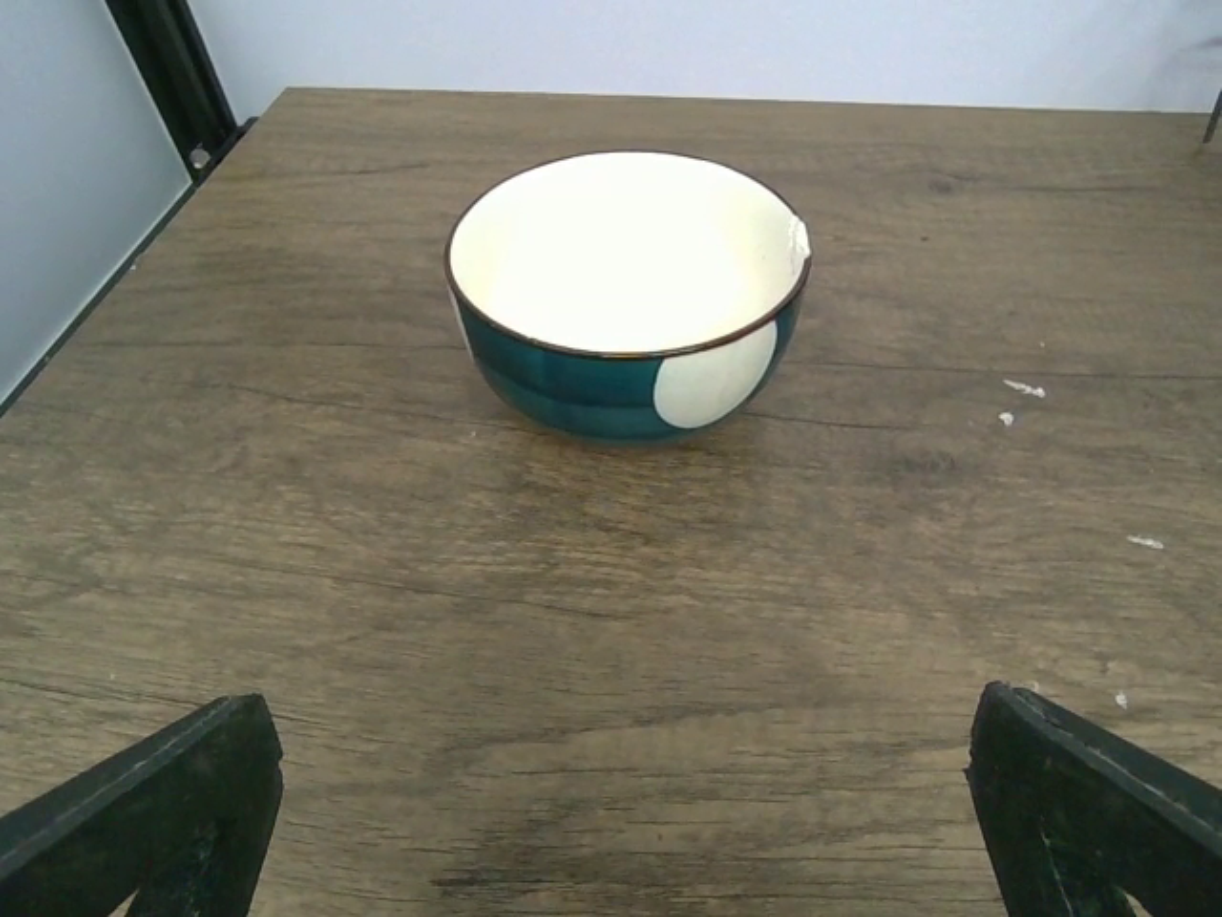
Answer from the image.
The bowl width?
10 centimeters
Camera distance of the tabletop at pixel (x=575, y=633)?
22 centimeters
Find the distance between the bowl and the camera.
28 centimeters
